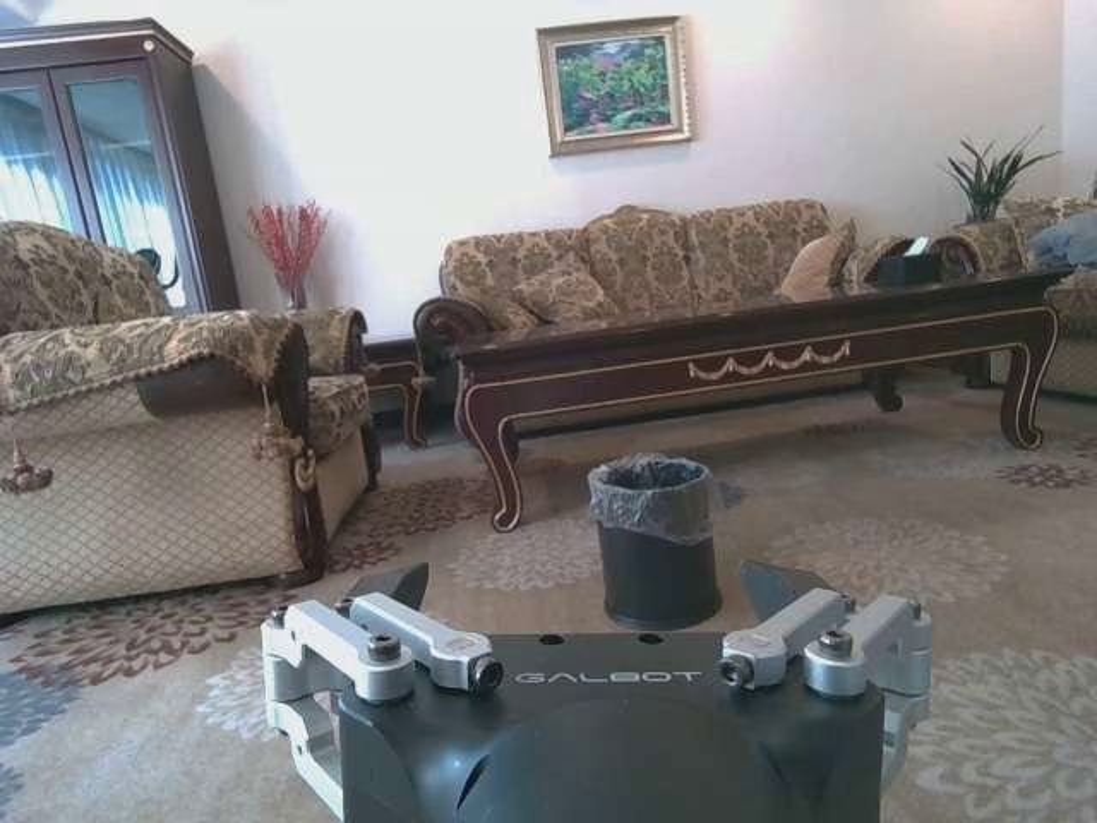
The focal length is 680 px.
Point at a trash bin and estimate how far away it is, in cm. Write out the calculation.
Location: (648, 498)
Opposite edges: (600, 546), (711, 537)
Apparent span = √((711 - 600)² + (546 - 537)²) = 111 px
True span ≈ 20.0 cm
Depth = focal length × true span / apparent span = 680 × 20.0 / 111 = 122.5 cm
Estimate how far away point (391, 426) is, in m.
3.628
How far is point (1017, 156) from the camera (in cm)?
351.7
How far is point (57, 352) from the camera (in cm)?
135.8
